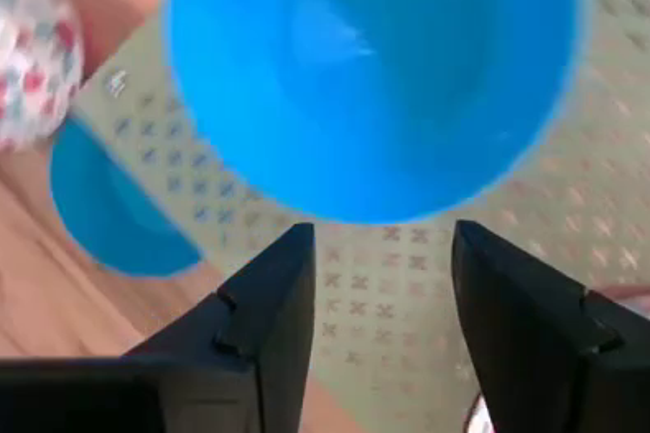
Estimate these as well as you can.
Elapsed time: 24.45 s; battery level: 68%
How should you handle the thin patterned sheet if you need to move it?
Clear off anything resting on it, then pinch an edge and lift it gently.
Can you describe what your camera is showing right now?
Two black gripper jaws are open over a pale, translucent patterned sheet on a wooden surface, with a blurry blue round object in front of them, another blue piece partly covered by the sheet, and a floral-patterned item in the corner.
Shift needed to aim at the blue mini bowl at <369, 20>, excluding any forward motion? Roughly is fine.
Left: 0 cm and up: 4 cm
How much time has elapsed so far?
24.45 s
